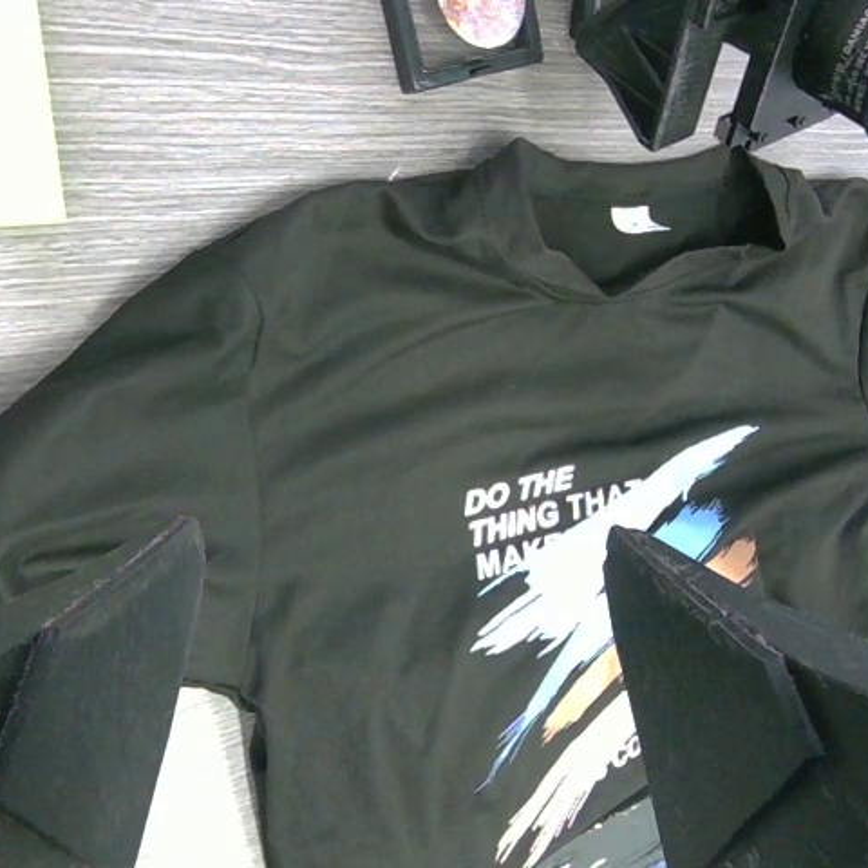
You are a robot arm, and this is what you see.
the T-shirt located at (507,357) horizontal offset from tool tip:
right by 1.9 inches
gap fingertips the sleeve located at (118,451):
6.1 inches
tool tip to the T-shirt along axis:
7.4 inches
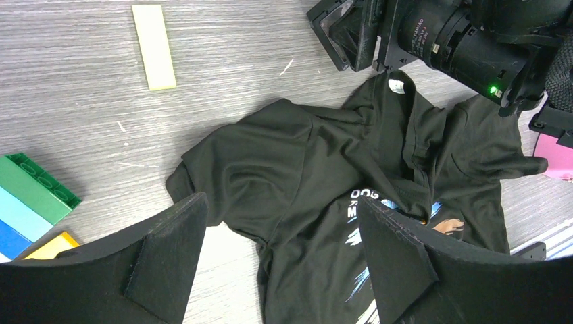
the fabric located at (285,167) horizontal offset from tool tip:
right by 0.1 inches
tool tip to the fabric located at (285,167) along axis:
4.9 inches
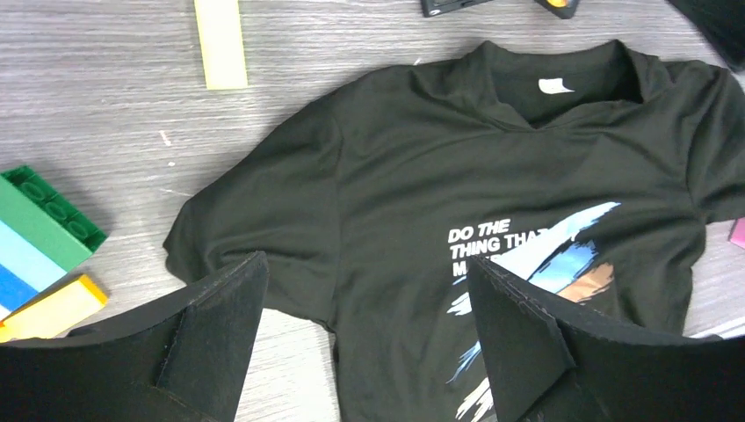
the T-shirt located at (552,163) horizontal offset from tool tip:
right by 7.0 inches
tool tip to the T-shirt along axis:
7.5 inches
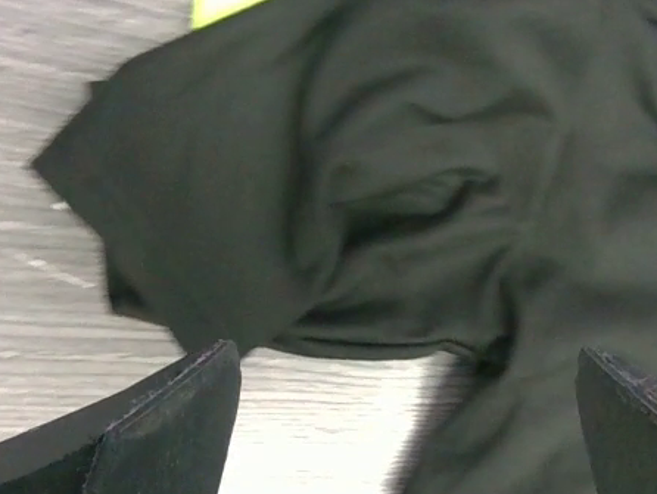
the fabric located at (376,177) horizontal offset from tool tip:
left by 0.4 inches
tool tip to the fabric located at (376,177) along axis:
3.3 inches
